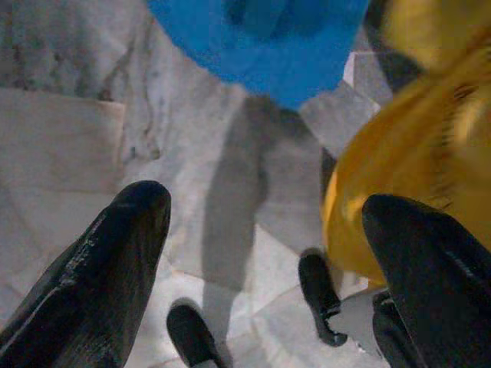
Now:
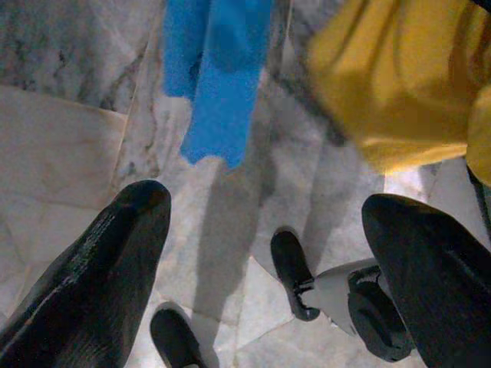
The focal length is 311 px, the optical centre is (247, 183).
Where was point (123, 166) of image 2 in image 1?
[126, 151]
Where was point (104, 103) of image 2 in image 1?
[101, 95]
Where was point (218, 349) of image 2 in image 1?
[235, 316]
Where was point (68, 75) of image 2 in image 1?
[65, 73]
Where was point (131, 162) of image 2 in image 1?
[132, 147]
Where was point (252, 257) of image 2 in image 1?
[258, 224]
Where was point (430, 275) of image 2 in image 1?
on the gripper
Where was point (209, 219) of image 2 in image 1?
[213, 193]
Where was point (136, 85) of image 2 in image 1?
[129, 76]
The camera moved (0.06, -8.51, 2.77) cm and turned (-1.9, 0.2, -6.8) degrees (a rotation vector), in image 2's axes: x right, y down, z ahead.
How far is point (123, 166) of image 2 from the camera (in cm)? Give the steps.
In image 1: (126, 151)
Lens distortion: small
Without the rotation = (126, 151) rotated by (1.9, -0.2, 6.8) degrees = (129, 126)
Disparity in y = 126 − 166 = -40 px
Pixels from centre = 126 − 183 = -57 px
Depth = (focal length × move down − pixels from centre × move ahead) / disparity = (311 × (-8.51) − (-57) × 2.77) / (-40) = (-2646.61 − (-157.89)) / (-40) = -2488.72 / (-40) = 62.2 cm
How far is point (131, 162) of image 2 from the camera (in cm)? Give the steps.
In image 1: (132, 147)
Lens distortion: small
Without the rotation = (132, 147) rotated by (1.9, -0.2, 6.8) degrees = (136, 123)
Disparity in y = 123 − 162 = -39 px
Pixels from centre = 123 − 183 = -60 px
Depth = (focal length × move down − pixels from centre × move ahead) / disparity = (311 × (-8.51) − (-60) × 2.77) / (-39) = (-2646.61 − (-166.2)) / (-39) = -2480.41 / (-39) = 63.6 cm
